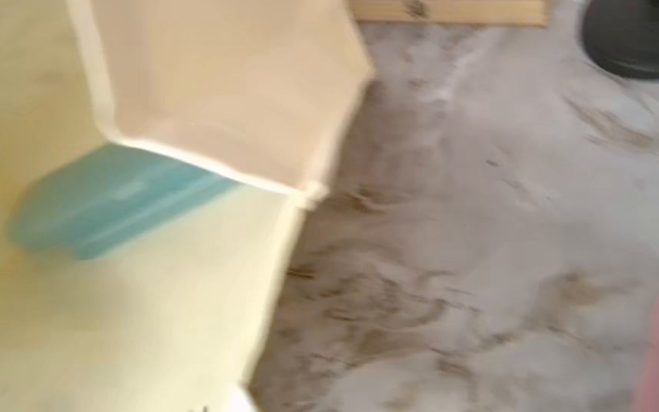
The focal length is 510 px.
- Depth order question: does pixel 353,207 come after pixel 625,293 going away from the camera?
- yes
- How far does the camera sit from pixel 394,281? (in cm) No need to be exact.
- It's about 35 centimetres away.
- Depth estimate for pixel 623,262, please. (in cm) No need to be exact.
- 30 centimetres.
- How far is pixel 486,266 from where the picture was taken? (in cm) No need to be exact.
- Approximately 33 centimetres.
- Would pixel 596,85 be more than 15 centimetres from the camera in this shot?
- yes
- Looking at this photo, what's the depth of pixel 441,184? (in cm) No need to be exact.
- 38 centimetres or so.
